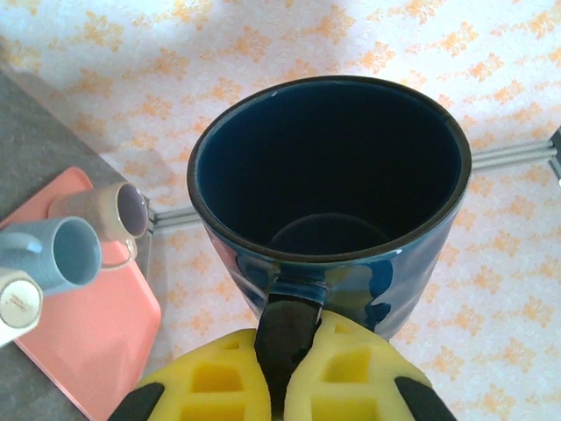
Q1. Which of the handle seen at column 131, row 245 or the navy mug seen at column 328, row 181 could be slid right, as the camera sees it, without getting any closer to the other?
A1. the navy mug

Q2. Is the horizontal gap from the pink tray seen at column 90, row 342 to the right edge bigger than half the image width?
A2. yes

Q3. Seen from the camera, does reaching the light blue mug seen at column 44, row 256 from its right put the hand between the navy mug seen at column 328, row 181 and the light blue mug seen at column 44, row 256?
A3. yes

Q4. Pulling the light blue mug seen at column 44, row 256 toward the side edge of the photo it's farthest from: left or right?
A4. right

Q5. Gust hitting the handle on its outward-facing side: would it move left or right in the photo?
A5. right

